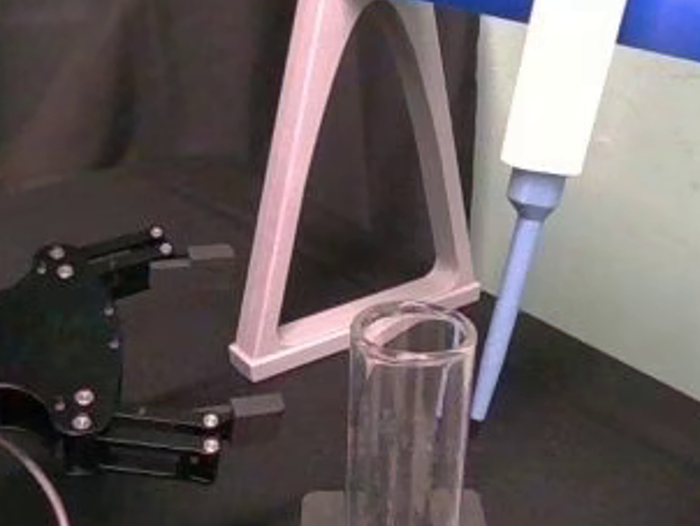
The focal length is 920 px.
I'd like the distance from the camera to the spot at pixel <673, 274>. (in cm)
84.5 centimeters.
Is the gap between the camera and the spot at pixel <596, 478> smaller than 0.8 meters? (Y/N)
Y.
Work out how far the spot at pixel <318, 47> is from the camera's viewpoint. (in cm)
44.1 centimeters.
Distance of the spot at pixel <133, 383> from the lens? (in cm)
48.8 centimeters.
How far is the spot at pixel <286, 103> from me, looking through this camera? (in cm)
45.9 centimeters.
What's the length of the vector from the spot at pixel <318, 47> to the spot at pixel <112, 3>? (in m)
0.338 meters.
